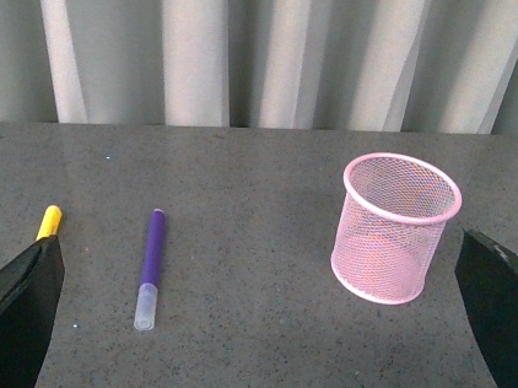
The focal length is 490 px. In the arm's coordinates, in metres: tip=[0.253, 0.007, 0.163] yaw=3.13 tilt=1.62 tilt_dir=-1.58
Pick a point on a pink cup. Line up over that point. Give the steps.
Pink cup: at (400, 200)
Spot straight below the gripper: below the picture
Gap right in the picture ≈ 0.164 m
Gap up in the picture ≈ 0.279 m
Picture right, in the arm's axes = (cos(yaw), sin(yaw)) = (cos(3.13), sin(3.13)) = (-1.000, 0.012)
Picture up, in the arm's axes = (-sin(yaw), cos(yaw)) = (-0.012, -1.000)
Move = gap right × picture right + gap up × picture up = 0.164 × (-1.000, 0.012) + 0.279 × (-0.012, -1.000) = (-0.167, -0.277) m
Goal = tip + move = (0.253, 0.007) + (-0.167, -0.277) = (0.086, -0.270) m
Distance to move = √((-0.167)² + (-0.277)²) = 0.323 m
Lined up to begin with (within 0.02 m)? 0.323 ≥ 0.02, so no
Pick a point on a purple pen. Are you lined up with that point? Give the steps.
Purple pen: at (150, 274)
Spot straight below the gripper: below the picture
Gap right in the picture ≈ -0.053 m
Gap up in the picture ≈ 0.243 m
Picture right, in the arm's axes = (cos(yaw), sin(yaw)) = (cos(3.13), sin(3.13)) = (-1.000, 0.012)
Picture up, in the arm's axes = (-sin(yaw), cos(yaw)) = (-0.012, -1.000)
Move = gap right × picture right + gap up × picture up = -0.053 × (-1.000, 0.012) + 0.243 × (-0.012, -1.000) = (0.050, -0.244) m
Goal = tip + move = (0.253, 0.007) + (0.050, -0.244) = (0.303, -0.237) m
Distance to move = √(0.050² + (-0.244)²) = 0.249 m
Lined up (within 0.02 m)? 0.249 ≥ 0.02, so no
